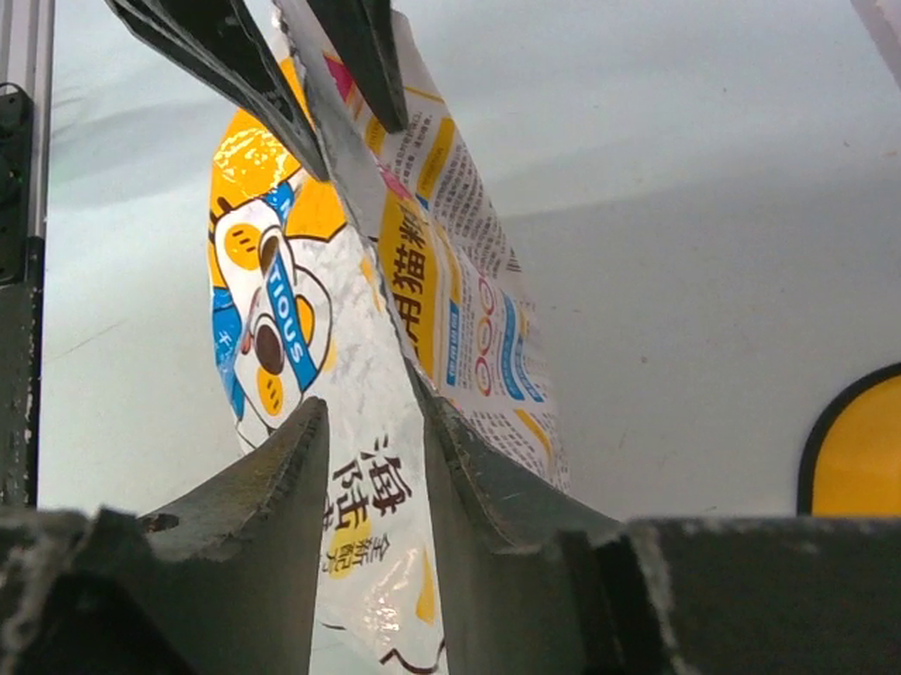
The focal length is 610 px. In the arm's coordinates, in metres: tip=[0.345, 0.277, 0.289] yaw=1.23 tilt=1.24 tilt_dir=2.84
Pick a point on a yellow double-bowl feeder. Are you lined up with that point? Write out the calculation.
Yellow double-bowl feeder: pixel (883, 432)
Spot straight below the gripper: (393, 445)
Error right in the picture ≈ 0.280 m
Error up in the picture ≈ 0.037 m
Picture right, in the arm's axes = (cos(yaw), sin(yaw)) = (cos(1.23), sin(1.23)) = (0.334, 0.942)
Picture up, in the arm's axes = (-sin(yaw), cos(yaw)) = (-0.942, 0.334)
Move = error right · picture right + error up · picture up = 0.280 · (0.334, 0.942) + 0.037 · (-0.942, 0.334) = (0.059, 0.276) m
New position = tip + move = (0.345, 0.277) + (0.059, 0.276) = (0.404, 0.553) m
Length of the move = √(0.059² + 0.276²) = 0.282 m
Lined up (within 0.02 m)? 0.282 ≥ 0.02, so no
